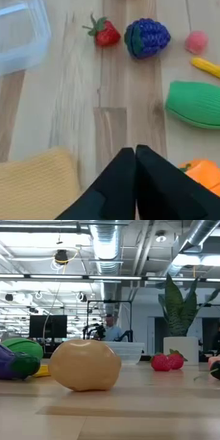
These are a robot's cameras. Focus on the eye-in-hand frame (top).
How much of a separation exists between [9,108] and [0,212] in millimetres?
133

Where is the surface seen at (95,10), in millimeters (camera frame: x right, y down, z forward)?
(-21, -145, 454)

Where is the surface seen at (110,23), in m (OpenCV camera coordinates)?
(0.000, -0.112, 0.403)

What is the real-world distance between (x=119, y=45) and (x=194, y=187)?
0.360 meters

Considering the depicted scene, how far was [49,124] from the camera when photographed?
1.184 ft

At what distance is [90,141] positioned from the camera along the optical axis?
0.349 m

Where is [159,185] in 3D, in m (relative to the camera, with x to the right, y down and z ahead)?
(0.012, 0.018, 0.075)

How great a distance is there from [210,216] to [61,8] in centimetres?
44.3

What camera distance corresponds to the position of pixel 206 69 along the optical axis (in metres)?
0.391

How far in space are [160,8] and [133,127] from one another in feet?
0.653

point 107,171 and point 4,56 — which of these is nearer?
point 107,171

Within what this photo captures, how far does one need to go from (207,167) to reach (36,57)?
0.239 meters

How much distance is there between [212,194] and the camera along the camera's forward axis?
0.233ft

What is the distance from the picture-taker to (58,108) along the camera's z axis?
1.221 ft

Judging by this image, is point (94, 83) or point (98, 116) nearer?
point (98, 116)

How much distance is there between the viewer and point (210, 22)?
43.6 cm

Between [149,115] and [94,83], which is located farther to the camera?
[94,83]

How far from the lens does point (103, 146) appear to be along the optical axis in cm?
34.6

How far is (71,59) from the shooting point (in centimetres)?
40.8

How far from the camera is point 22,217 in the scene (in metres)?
0.280

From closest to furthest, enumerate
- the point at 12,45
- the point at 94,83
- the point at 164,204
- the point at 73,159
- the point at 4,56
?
the point at 164,204 < the point at 73,159 < the point at 4,56 < the point at 94,83 < the point at 12,45

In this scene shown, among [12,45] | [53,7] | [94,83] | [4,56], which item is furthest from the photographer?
[53,7]

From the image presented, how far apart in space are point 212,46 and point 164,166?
363mm
